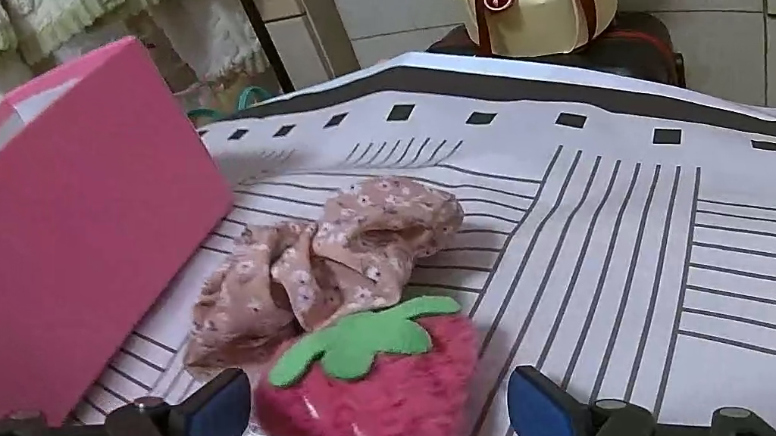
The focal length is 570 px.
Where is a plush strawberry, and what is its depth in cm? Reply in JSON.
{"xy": [364, 401], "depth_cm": 13.7}
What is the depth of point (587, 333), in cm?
17.6
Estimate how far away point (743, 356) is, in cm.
14.9
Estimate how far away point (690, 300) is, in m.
0.17
